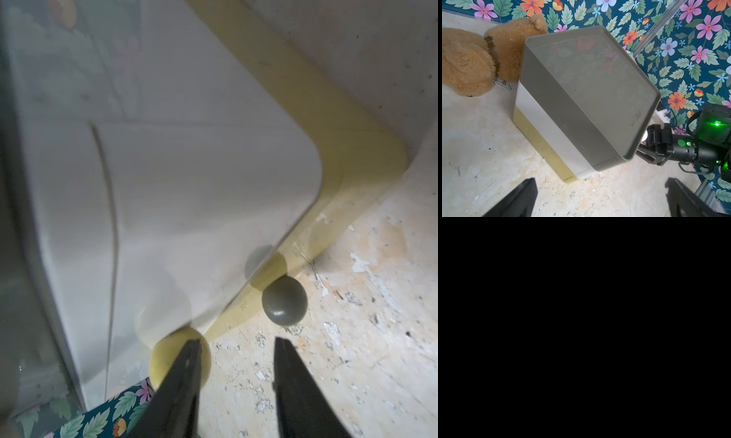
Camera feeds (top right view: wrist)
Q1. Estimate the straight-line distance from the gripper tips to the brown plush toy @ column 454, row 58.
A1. Approx. 0.300 m

